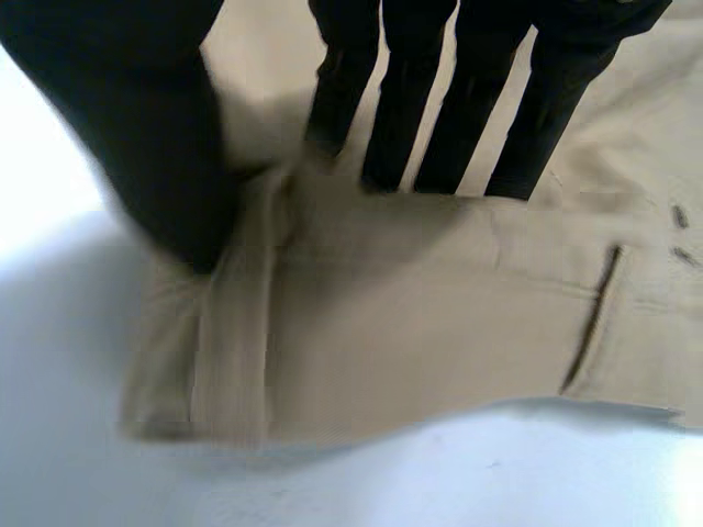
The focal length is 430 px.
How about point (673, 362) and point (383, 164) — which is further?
point (673, 362)

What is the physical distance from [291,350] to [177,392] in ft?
0.12

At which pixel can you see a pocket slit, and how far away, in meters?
(593, 318), 0.156 meters

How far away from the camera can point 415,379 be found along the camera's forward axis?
0.14 metres

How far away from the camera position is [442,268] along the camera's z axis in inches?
5.50

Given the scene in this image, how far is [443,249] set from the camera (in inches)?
5.44

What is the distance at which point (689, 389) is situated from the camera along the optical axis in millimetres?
163

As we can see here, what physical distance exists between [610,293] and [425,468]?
0.09m

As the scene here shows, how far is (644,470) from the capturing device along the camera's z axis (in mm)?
180

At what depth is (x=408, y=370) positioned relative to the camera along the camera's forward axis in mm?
140

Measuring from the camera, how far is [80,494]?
14.0 cm

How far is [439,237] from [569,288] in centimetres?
5.5

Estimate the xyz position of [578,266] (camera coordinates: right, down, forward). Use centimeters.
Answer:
(8.3, 0.2, 15.5)

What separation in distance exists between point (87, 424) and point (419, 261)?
0.12m

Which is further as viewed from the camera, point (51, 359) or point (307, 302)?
point (51, 359)

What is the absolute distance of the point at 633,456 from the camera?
181mm

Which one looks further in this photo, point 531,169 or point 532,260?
point 532,260

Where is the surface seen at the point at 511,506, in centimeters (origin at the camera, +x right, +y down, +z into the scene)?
(6.2, 9.3, 16.1)
